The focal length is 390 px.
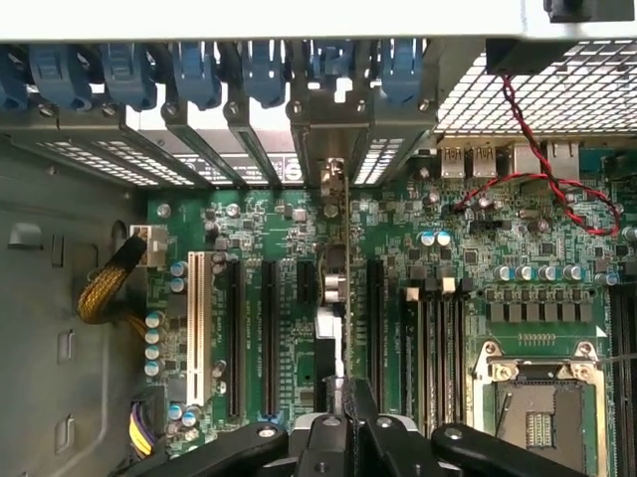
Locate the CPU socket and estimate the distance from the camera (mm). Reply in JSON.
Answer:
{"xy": [531, 397], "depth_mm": 226}

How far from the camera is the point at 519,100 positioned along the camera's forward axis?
157mm

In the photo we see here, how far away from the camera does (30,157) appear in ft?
0.496

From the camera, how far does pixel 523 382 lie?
22.5cm

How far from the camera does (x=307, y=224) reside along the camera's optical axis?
0.772ft

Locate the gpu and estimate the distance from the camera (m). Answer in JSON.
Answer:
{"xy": [334, 288], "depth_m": 0.176}

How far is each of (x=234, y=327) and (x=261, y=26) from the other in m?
0.175

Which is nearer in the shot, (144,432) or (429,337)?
(144,432)

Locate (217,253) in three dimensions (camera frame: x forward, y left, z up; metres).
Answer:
(0.228, 0.058, -0.006)

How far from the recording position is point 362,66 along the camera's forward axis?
0.123 metres

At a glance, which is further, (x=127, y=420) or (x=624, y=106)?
(x=127, y=420)

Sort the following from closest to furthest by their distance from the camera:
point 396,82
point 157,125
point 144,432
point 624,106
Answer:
1. point 396,82
2. point 157,125
3. point 624,106
4. point 144,432

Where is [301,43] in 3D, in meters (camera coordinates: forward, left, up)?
(0.117, 0.005, 0.060)

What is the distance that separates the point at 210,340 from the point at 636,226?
10.31 inches

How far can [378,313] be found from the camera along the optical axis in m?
0.229

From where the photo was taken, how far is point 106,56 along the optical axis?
4.39 inches

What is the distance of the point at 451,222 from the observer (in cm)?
23.4

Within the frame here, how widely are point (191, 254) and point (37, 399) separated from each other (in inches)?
3.81

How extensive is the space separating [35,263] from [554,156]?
0.249 m
